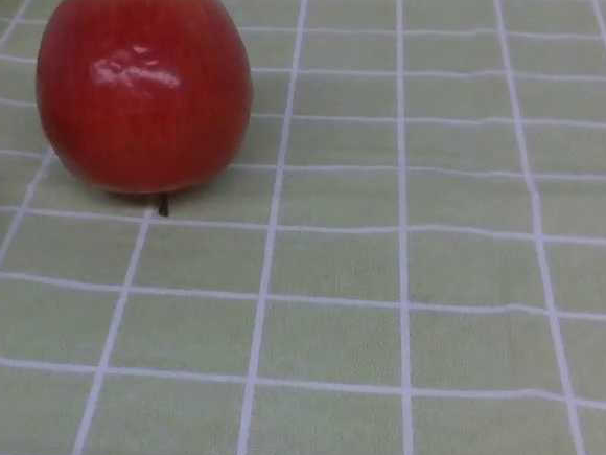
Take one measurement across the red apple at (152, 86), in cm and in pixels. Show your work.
Real size ≈ 7.7 cm
Opposite edges: (36, 86), (252, 86)
Size in pixels = 252 - 36 = 216 px
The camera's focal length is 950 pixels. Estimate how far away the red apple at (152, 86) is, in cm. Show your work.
Depth = focal length × real size / size in pixels = 950 × 7.7 / 216 = 33.9 cm
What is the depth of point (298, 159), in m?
0.387
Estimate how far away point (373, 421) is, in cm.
28.4
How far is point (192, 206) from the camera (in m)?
0.366
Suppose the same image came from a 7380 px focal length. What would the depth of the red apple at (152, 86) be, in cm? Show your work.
Depth = focal length × real size / size in pixels = 7380 × 7.7 / 216 = 263.1 cm
